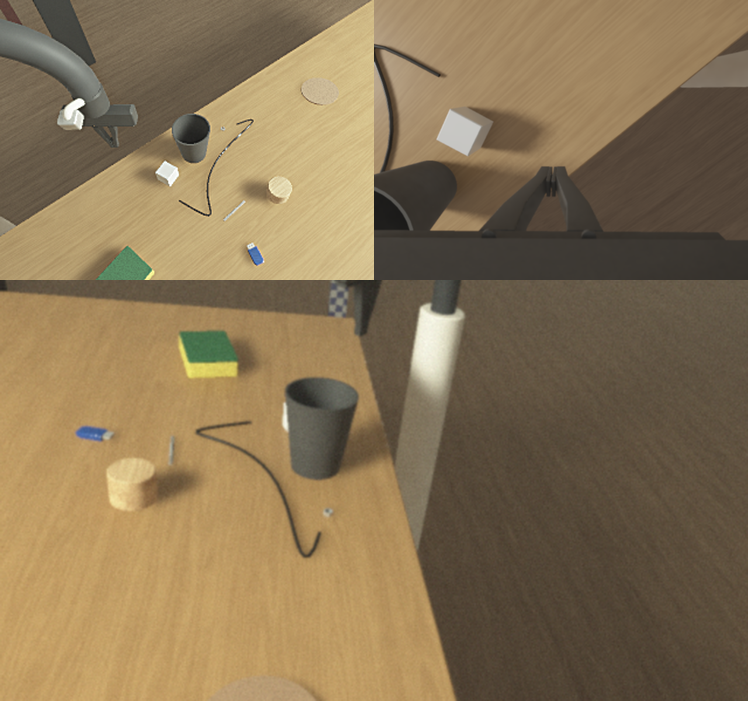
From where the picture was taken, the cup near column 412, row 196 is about 0.208 m away.
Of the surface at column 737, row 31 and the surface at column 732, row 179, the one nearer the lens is the surface at column 737, row 31.
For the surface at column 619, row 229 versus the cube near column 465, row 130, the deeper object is the surface at column 619, row 229.
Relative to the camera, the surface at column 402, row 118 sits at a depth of 0.281 m.
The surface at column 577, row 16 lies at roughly 0.250 m from the camera.
